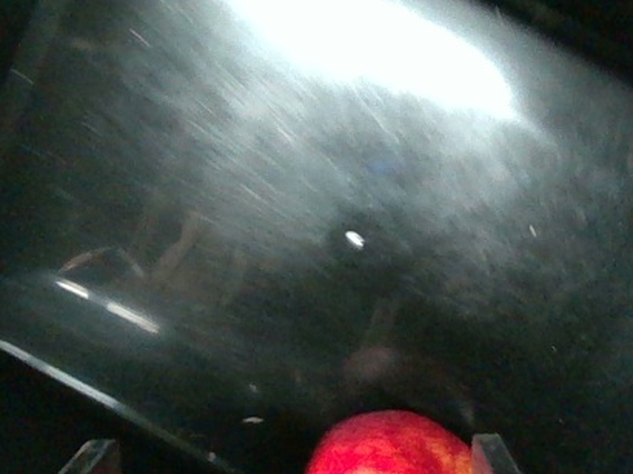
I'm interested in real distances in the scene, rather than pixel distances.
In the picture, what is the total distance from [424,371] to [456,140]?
92mm

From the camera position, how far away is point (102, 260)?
24.9 centimetres

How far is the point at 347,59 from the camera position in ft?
0.73

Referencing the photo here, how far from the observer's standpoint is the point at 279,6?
22.3 cm

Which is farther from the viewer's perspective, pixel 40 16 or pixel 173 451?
pixel 173 451

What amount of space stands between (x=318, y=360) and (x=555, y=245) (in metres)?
0.10

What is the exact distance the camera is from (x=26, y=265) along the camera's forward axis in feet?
0.83

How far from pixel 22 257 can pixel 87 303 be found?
3.3cm

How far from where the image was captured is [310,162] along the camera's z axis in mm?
231

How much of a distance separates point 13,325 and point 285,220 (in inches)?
5.04

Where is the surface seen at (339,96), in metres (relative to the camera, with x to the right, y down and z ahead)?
(0.009, -0.053, 0.225)

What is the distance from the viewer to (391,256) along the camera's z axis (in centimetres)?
23.3

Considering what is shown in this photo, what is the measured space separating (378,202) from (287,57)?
6.5cm

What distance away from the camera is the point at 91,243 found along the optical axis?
0.25 metres

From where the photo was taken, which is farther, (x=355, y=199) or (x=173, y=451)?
(x=173, y=451)

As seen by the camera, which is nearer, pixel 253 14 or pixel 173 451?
pixel 253 14

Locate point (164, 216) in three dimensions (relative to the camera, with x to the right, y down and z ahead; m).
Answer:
(-0.061, -0.008, 0.242)

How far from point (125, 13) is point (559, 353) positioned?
0.21 m

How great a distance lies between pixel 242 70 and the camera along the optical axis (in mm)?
228

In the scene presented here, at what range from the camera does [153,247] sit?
245 mm

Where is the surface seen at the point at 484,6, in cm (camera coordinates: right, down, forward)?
(6.1, -8.4, 21.4)
